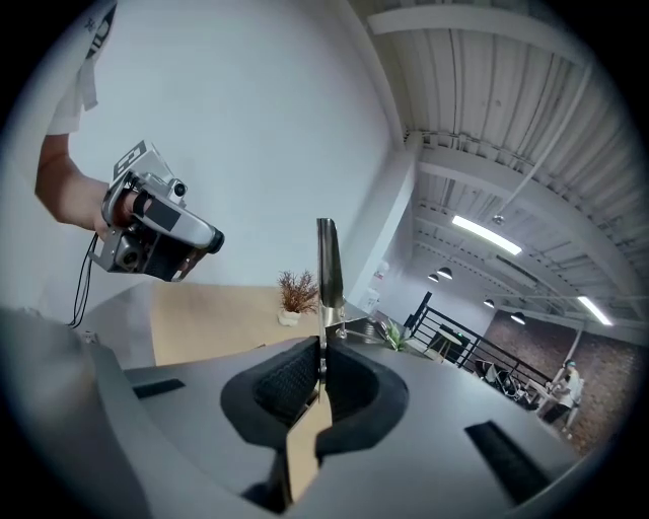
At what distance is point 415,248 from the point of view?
16.785 ft

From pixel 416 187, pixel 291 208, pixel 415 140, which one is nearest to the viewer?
pixel 291 208

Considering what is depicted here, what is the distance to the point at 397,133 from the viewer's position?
4.097 feet

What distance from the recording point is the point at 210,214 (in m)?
0.57

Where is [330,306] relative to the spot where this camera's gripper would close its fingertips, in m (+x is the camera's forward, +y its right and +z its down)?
(0.005, 0.013, -0.018)

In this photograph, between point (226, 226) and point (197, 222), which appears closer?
point (197, 222)

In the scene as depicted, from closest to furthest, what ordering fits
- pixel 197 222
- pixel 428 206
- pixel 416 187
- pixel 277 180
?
1. pixel 197 222
2. pixel 277 180
3. pixel 416 187
4. pixel 428 206

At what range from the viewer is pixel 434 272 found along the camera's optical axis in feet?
15.64

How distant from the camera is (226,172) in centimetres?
54.4

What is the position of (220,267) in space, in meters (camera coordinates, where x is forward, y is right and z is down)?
(0.705, -0.520, 0.035)

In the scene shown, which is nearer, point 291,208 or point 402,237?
point 291,208

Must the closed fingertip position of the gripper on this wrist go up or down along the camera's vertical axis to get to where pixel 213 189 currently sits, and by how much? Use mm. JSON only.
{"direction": "up", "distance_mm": 354}

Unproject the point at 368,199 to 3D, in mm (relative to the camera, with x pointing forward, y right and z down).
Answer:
(1537, 496, -652)

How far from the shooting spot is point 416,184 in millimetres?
2504

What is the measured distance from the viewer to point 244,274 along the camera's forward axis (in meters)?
0.84

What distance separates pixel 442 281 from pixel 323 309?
6.27 meters

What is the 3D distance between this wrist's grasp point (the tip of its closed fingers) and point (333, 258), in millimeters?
57

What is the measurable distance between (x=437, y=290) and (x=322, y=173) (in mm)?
5778

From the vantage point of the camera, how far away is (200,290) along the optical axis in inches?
23.03

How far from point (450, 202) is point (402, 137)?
192.5 cm

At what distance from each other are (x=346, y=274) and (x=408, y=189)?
1.28 m

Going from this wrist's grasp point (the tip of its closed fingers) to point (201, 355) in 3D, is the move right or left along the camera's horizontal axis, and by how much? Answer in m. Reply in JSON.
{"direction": "left", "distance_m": 0.335}

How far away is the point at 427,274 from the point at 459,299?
150.0cm

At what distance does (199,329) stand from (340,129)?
1320 mm

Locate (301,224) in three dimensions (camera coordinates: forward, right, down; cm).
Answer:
(102.0, -13.8, -24.2)

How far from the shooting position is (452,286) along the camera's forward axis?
4.41m

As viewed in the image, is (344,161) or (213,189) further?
(344,161)
